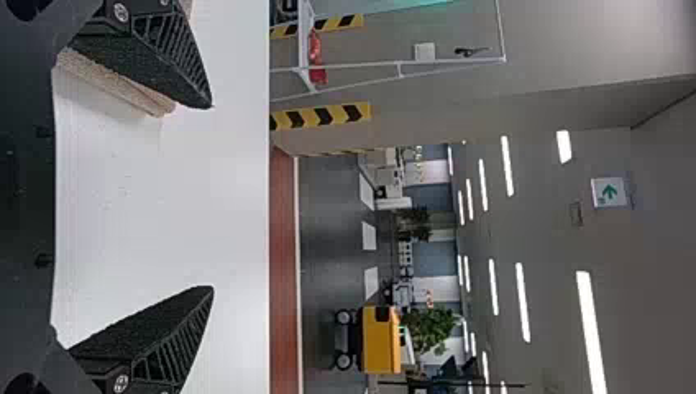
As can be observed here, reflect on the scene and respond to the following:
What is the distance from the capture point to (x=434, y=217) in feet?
46.200

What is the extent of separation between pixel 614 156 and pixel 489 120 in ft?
4.429

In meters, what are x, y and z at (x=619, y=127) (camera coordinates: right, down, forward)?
(1.984, -0.509, 2.631)

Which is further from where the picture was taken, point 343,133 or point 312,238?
point 312,238

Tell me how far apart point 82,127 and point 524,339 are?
7127 millimetres

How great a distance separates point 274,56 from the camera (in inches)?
93.90

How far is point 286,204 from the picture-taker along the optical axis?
3232mm

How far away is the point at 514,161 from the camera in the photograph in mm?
5986

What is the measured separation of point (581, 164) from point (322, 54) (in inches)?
111.59

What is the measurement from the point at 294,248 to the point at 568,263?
310.2 centimetres

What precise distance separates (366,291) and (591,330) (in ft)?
13.137

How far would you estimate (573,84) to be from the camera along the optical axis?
78.97 inches

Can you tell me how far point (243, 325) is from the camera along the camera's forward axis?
0.488m

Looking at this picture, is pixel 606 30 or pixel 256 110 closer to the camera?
pixel 256 110

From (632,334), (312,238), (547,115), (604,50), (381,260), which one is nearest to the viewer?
(604,50)

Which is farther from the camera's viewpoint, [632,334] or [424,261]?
[424,261]

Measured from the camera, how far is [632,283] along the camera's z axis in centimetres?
283.2

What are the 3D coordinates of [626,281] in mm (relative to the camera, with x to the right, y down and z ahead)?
(2255, 712, 2918)

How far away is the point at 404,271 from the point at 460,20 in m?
13.105

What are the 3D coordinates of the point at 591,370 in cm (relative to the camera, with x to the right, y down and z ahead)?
(241.2, 176.9, 357.2)

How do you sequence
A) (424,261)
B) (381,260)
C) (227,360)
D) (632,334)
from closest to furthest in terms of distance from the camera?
(227,360) < (632,334) < (381,260) < (424,261)

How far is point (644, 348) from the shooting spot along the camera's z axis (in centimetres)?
274.8

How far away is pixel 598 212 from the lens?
3.298 m
